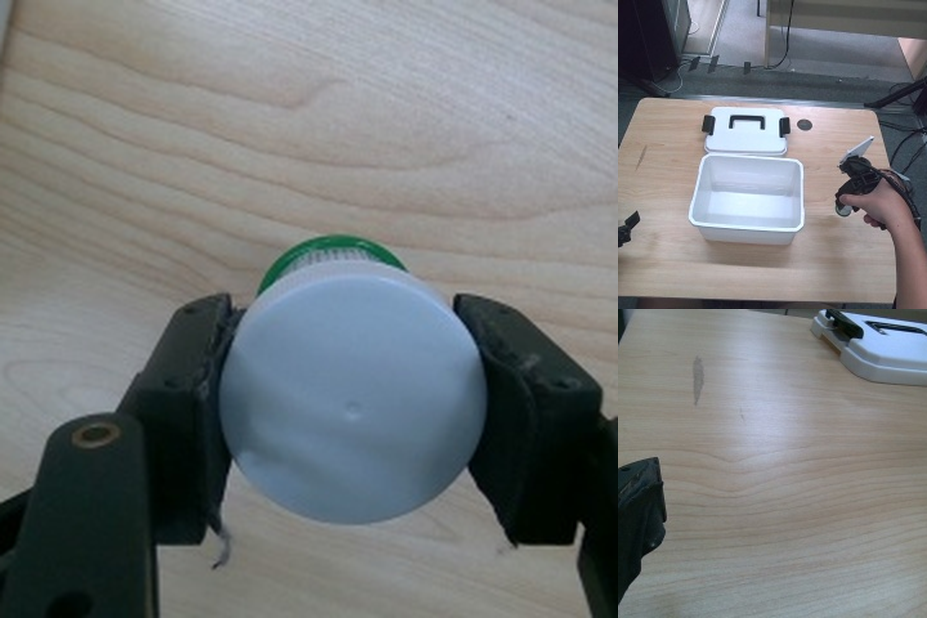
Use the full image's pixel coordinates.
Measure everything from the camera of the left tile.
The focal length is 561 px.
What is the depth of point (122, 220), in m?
0.184
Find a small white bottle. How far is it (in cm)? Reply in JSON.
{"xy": [351, 392], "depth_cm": 8.6}
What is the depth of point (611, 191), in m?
0.175
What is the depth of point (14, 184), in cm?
18.3
